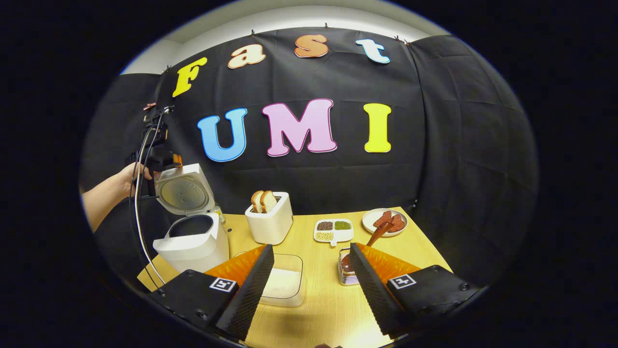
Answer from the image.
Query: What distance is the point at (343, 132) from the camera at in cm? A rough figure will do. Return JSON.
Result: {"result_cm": 77}
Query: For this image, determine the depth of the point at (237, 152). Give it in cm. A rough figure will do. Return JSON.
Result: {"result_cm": 76}
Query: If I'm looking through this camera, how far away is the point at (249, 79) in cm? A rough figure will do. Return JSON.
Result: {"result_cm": 65}
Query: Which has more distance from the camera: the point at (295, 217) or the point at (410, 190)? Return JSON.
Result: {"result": "point at (410, 190)"}
